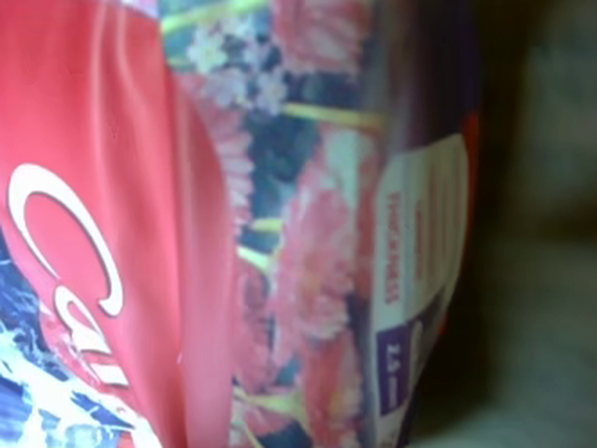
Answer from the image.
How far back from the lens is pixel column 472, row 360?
4.8 in

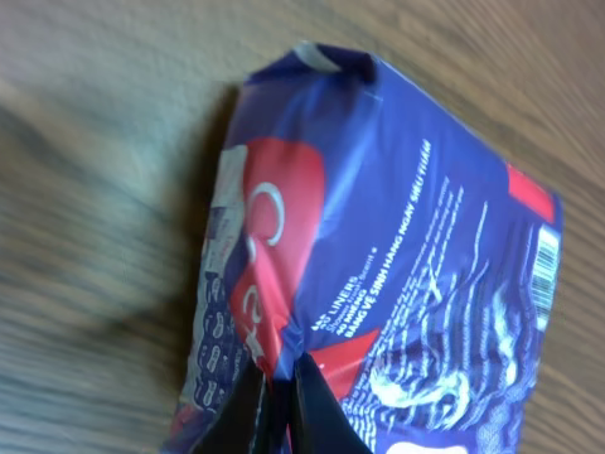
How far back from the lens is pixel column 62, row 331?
4.7 in

